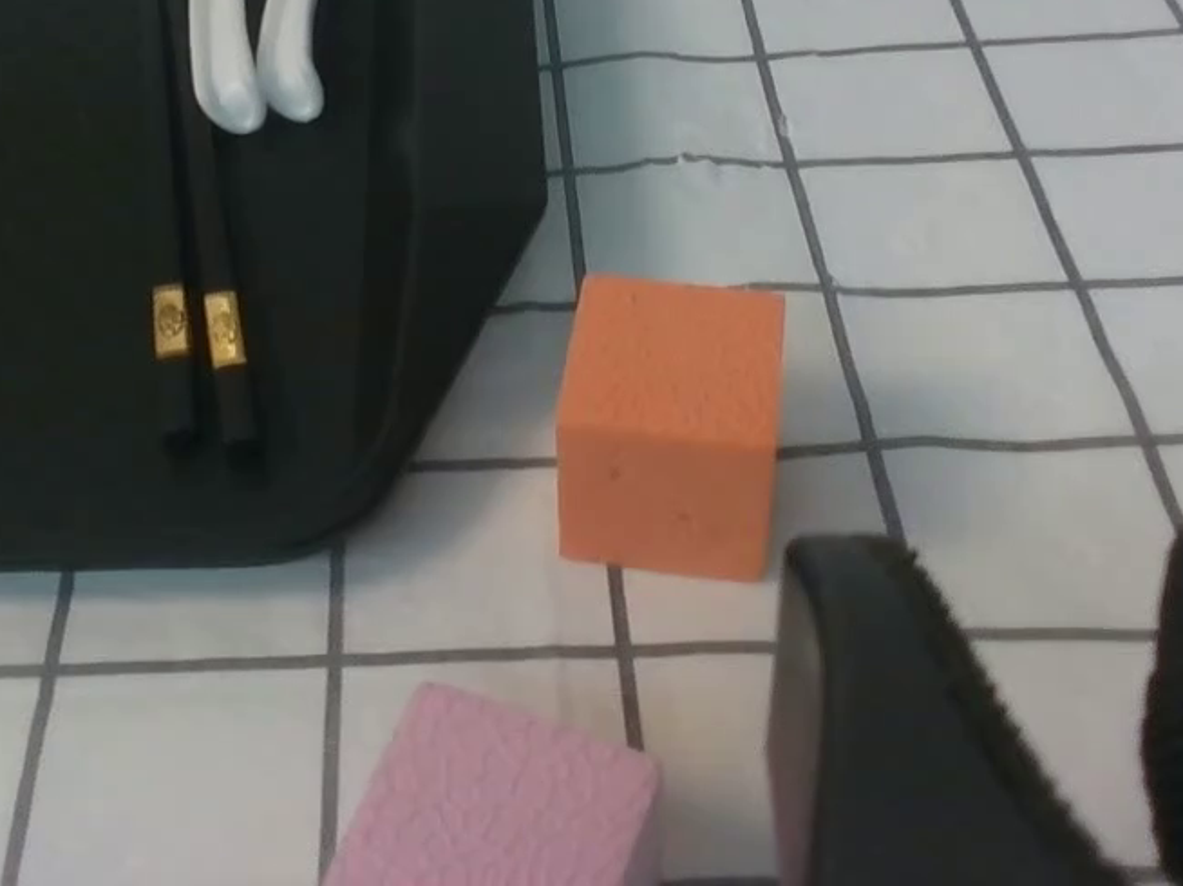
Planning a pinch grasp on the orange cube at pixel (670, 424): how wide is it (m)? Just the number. 0.034
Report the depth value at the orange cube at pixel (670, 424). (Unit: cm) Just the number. 26.0
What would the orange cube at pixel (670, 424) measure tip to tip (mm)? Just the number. 49
